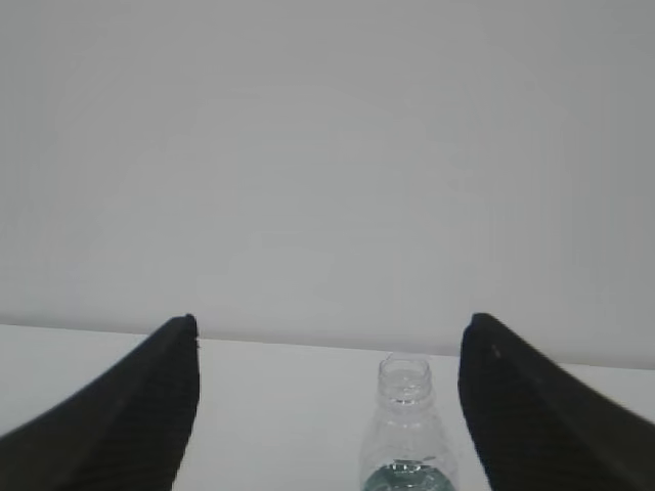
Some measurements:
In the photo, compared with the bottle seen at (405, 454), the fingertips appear higher.
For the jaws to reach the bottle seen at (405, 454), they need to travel 4.7 cm to the right, 16.3 cm down and 10.7 cm forward.
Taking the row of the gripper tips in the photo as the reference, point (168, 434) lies below it.
